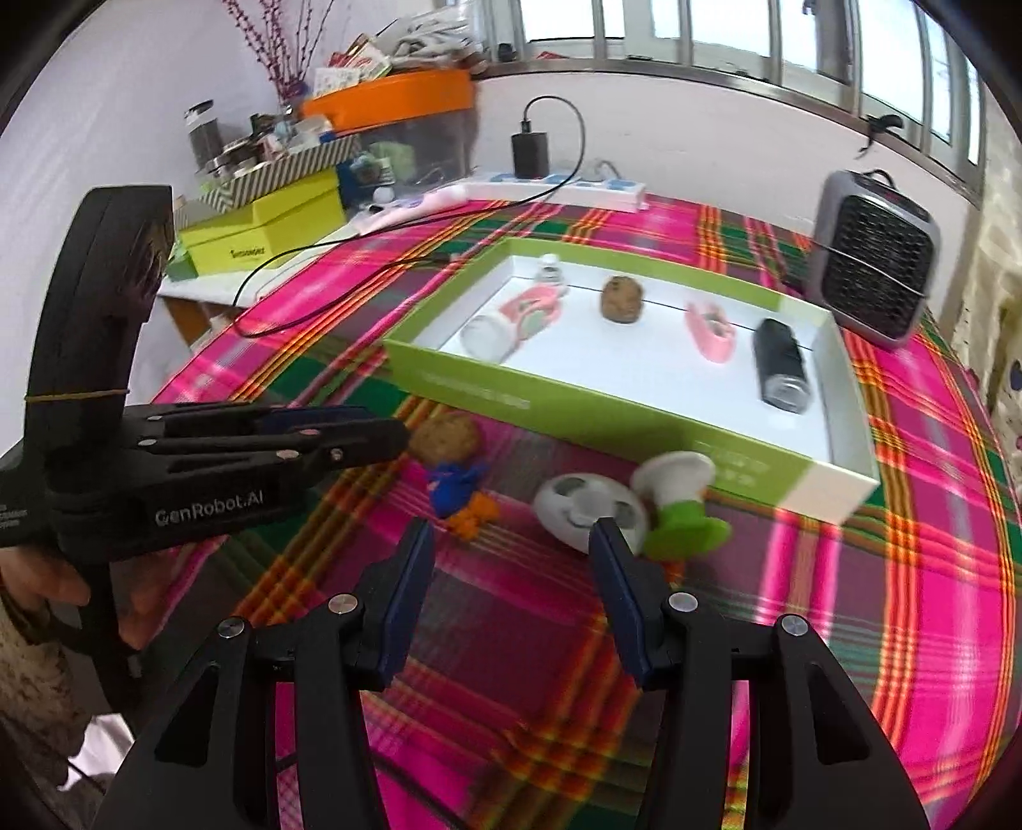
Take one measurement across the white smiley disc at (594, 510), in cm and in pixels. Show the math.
True size ≈ 4.0 cm
Endpoints: (536, 519), (642, 503)
Size in the image = √((642 - 536)² + (519 - 503)²) = 107 px
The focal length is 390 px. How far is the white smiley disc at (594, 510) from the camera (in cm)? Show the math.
Distance = focal length × true size / size in the image = 390 × 4.0 / 107 = 14.6 cm
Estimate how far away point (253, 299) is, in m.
0.36
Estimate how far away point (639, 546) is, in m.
0.13
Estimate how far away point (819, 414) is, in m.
0.17
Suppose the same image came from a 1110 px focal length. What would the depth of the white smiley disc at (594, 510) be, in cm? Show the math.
Distance = focal length × true size / size in the image = 1110 × 4.0 / 107 = 41.5 cm
